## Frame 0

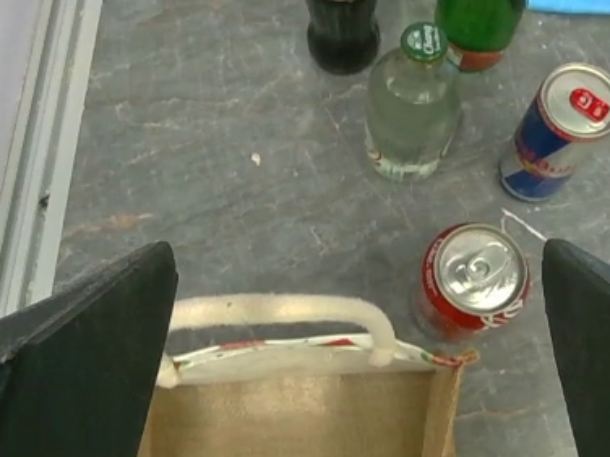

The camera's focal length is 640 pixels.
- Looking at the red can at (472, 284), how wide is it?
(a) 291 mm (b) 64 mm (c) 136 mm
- b
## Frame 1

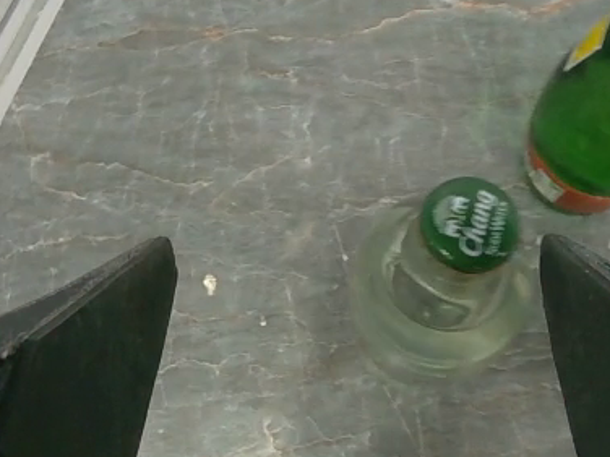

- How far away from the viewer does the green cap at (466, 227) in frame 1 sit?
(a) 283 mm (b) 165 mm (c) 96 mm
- b
